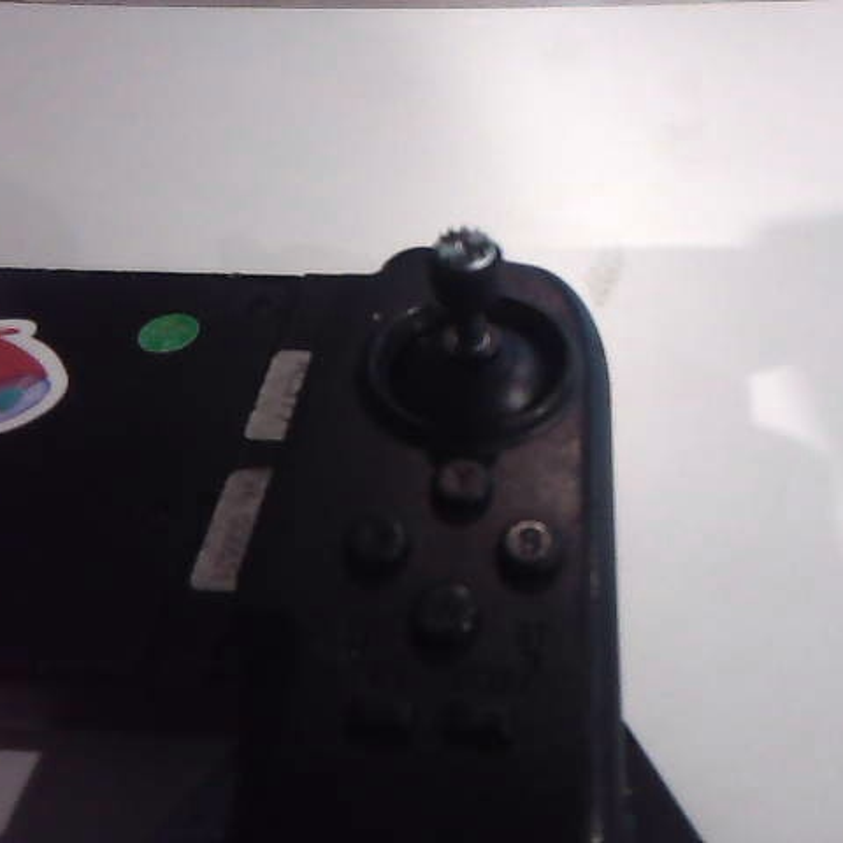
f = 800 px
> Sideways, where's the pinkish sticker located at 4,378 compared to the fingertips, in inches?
3.0 to the left
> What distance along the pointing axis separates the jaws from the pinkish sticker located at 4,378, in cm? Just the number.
5.3
